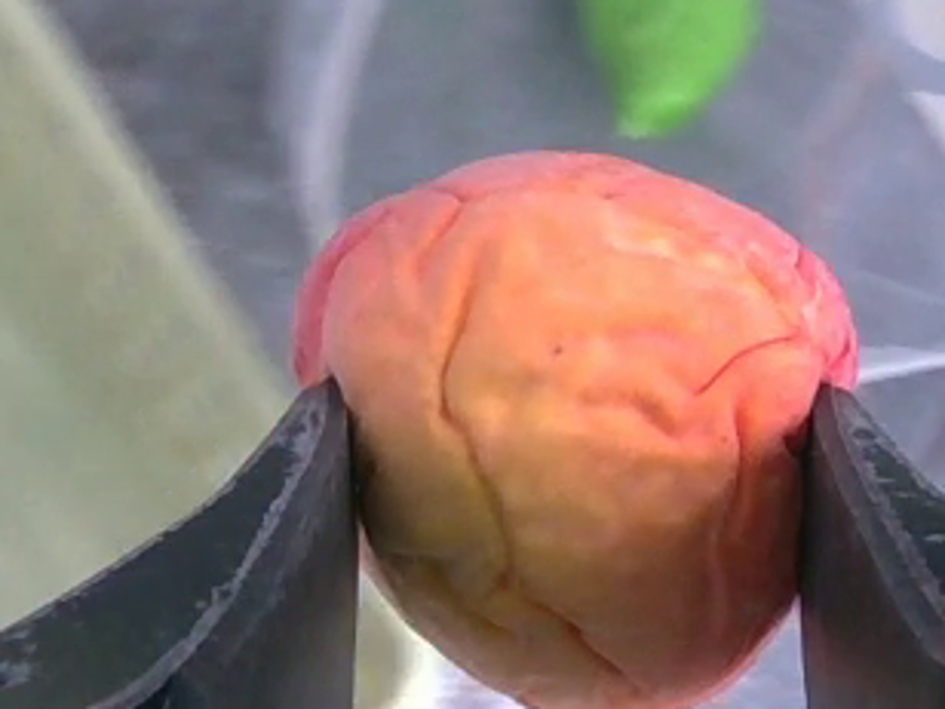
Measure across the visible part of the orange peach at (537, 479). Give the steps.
Real span ≈ 5.5 cm
Edges: (482, 680), (626, 162)
Span in the image = sqrt((626 - 482)^2 + (680 - 162)^2) = 538 px
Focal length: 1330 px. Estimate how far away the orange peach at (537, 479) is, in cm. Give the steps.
Depth = focal length * real span / span in the image = 1330 * 5.5 / 538 = 13.6 cm
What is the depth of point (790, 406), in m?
0.131
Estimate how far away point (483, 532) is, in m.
0.126
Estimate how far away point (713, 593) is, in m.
0.130
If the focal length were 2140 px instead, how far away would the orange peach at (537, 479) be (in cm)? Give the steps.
Depth = focal length * real span / span in the image = 2140 * 5.5 / 538 = 21.9 cm
